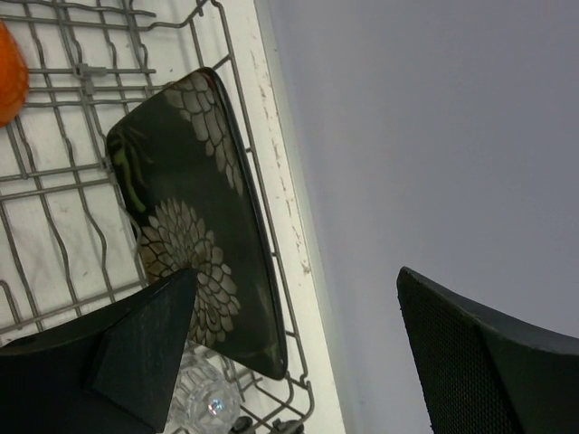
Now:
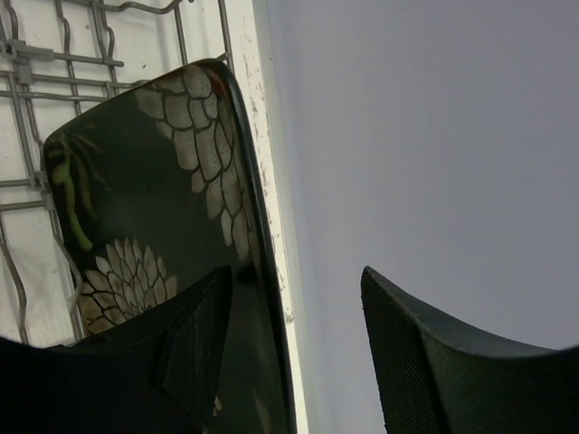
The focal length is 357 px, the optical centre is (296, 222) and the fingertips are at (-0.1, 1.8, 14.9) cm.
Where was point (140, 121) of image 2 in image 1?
[169, 111]
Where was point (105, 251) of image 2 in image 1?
[154, 211]
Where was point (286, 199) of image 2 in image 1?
[297, 170]
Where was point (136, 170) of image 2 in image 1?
[170, 146]
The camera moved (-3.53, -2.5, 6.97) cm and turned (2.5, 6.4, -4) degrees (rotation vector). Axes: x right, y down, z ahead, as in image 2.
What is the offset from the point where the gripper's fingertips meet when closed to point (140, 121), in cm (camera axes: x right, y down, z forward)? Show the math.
Match in image 1: (169, 111)
Lens distortion: small
With the camera's turn undone = (169, 111) rotated by (-2.5, -6.4, 4) degrees = (132, 113)
Shift in x = 132 - 140 = -8 px, too small to triangulate
Depth ≈ 15.9 cm
Right of the camera = (x - centre x) · depth / focal length = (140 - 296) · 15.9 / 357 = -6.9 cm
Down from the camera = (y - centre y) · depth / focal length = (121 - 222) · 15.9 / 357 = -4.5 cm
Offset = (right, down, depth) - fingertips = (-6.9, -4.5, 15.9) - (-0.1, 1.8, 14.9) = (-6.8, -6.3, 1.0) cm
Would the fingertips close on that exact spot? no
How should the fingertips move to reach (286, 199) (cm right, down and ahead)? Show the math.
Match in image 1: (297, 170)
Lens distortion: small
With the camera's turn undone = (297, 170) rotated by (-2.5, -6.4, 4) degrees = (260, 184)
Shift in x = 260 - 286 = -26 px
Pixels from centre = 260 - 296 = -36 px
Depth = (focal length · move right - pixels from centre · move ahead) / shift = (357 · (-3.53) - (-36) · 6.97) / (-26) = (-1260.21 - (-250.92)) / (-26) = -1009.29 / (-26) = 38.8 cm
Right of the camera = (x - centre x) · depth / focal length = (286 - 296) · 38.8 / 357 = -1.1 cm
Down from the camera = (y - centre y) · depth / focal length = (199 - 222) · 38.8 / 357 = -2.5 cm
Offset = (right, down, depth) - fingertips = (-1.1, -2.5, 38.8) - (-0.1, 1.8, 14.9) = (-1.0, -4.3, 23.9) cm
Would the fingertips close on that exact spot? no
